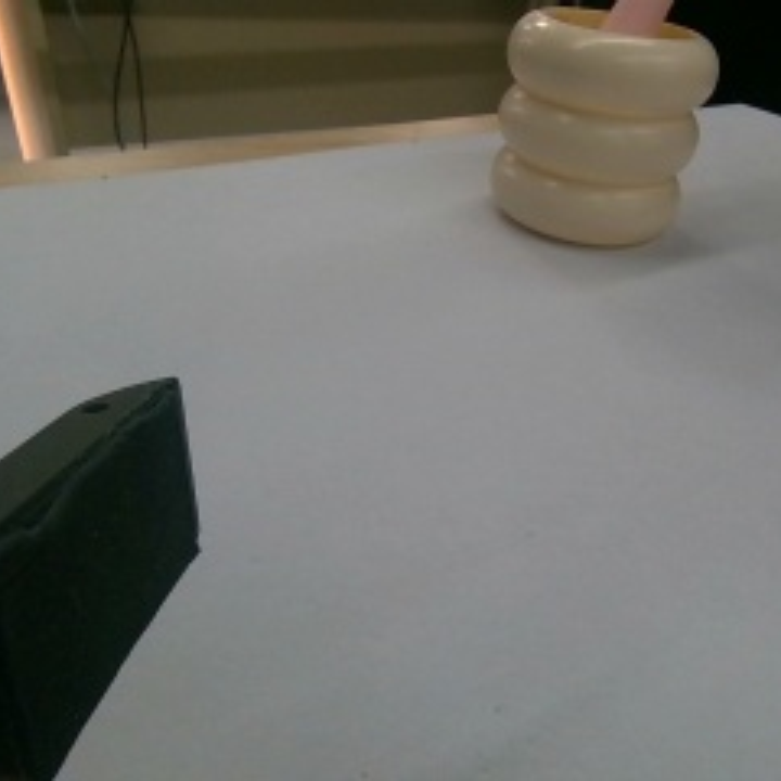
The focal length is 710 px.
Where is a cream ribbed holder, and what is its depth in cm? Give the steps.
Location: (597, 109)
Edges: (499, 110), (695, 146)
Size in pixels = √((695 − 499)² + (146 − 110)²) = 199 px
Real size ≈ 9.8 cm
Distance from the camera = focal length × real size / size in pixels = 710 × 9.8 / 199 = 35.0 cm
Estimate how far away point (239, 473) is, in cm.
20.7
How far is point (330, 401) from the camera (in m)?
0.24
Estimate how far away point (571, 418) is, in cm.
24.7
